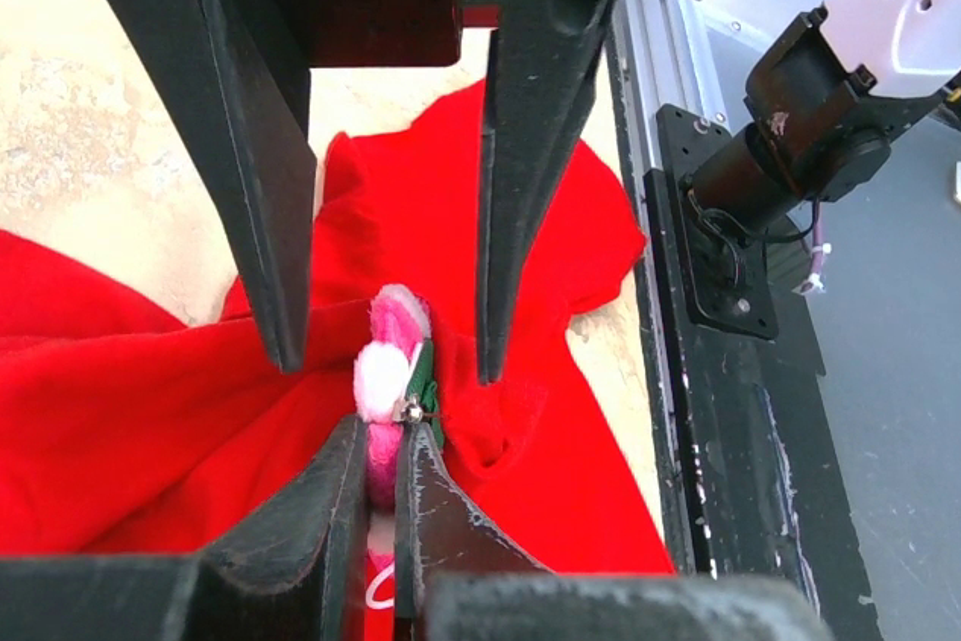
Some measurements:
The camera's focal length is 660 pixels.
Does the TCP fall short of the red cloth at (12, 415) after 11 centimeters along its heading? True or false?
False.

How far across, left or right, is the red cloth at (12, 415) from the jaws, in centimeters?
13.4 centimeters to the left.

